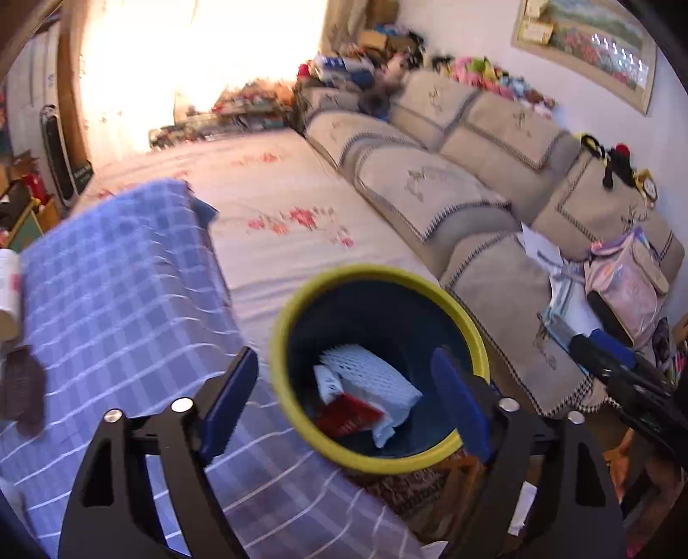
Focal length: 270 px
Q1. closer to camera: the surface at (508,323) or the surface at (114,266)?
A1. surface at (114,266)

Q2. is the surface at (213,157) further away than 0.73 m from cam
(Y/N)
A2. Y.

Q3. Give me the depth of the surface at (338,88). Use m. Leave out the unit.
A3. 1.66

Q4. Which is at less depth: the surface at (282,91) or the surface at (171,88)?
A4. surface at (171,88)

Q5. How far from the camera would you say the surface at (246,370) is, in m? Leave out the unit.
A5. 0.09

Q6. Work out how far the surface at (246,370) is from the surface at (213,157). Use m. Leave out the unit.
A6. 1.90

